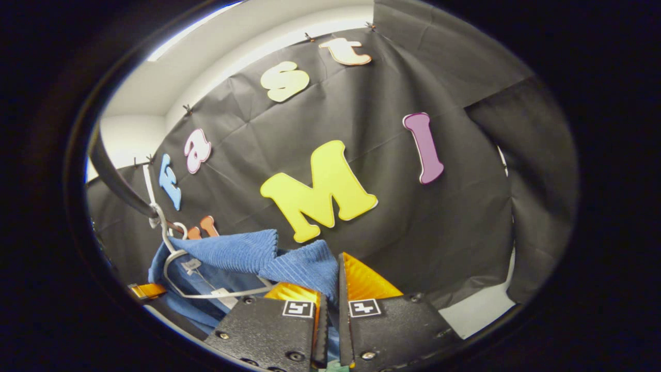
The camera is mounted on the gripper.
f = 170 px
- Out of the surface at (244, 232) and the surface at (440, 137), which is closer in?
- the surface at (440, 137)
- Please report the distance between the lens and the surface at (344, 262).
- 5 inches
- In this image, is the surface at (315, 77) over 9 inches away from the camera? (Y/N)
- Y
